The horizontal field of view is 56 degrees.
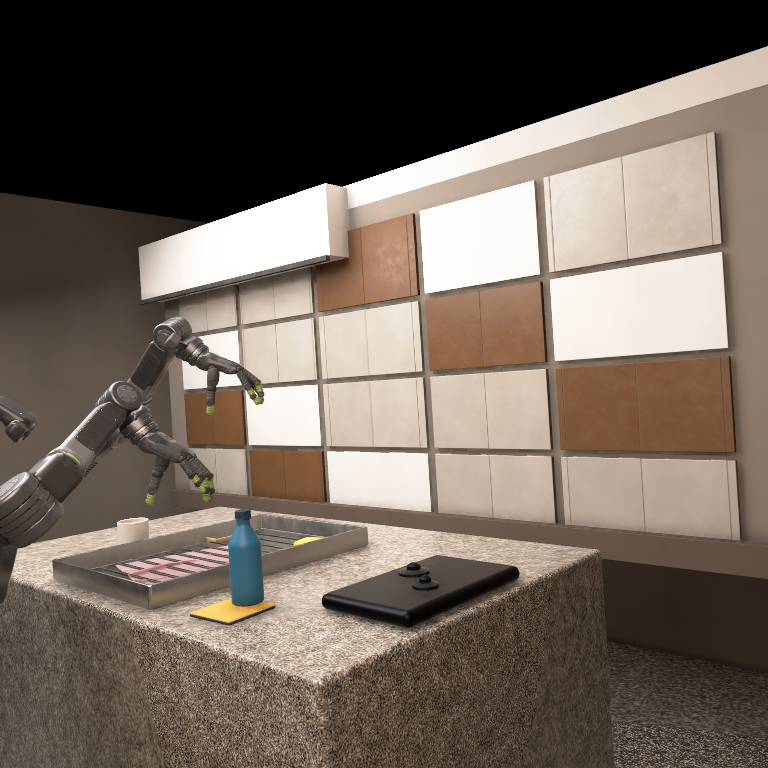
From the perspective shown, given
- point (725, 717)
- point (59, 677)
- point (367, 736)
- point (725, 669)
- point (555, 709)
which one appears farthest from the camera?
point (725, 669)

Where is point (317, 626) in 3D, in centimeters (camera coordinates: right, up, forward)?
(-13.0, -47.3, 140.5)

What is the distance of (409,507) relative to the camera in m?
2.512

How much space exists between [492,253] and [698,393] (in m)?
0.750

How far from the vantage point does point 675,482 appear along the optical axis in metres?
1.890

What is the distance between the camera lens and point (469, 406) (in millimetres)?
2323

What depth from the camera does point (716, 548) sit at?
180.2 cm

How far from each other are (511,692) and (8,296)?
3.102 meters

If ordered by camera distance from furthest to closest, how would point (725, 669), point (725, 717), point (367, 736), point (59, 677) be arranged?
point (725, 669) > point (725, 717) > point (59, 677) > point (367, 736)

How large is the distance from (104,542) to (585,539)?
153.7 cm

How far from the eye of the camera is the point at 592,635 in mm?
1814

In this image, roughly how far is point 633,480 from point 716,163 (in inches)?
33.17

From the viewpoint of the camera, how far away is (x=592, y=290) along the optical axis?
2.024m

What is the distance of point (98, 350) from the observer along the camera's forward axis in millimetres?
3856

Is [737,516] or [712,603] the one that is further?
[712,603]

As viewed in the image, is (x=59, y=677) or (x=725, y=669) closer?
(x=59, y=677)

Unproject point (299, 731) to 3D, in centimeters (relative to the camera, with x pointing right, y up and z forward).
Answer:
(-13.8, -56.7, 117.6)

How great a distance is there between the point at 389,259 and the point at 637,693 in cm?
189.9

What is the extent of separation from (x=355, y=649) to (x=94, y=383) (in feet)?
9.844

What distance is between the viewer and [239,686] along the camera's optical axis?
128.2 centimetres

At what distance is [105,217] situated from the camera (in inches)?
154.39

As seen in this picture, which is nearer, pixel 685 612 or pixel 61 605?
pixel 61 605

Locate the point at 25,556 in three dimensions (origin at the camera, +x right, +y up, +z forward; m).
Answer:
(-1.114, -0.536, 2.240)
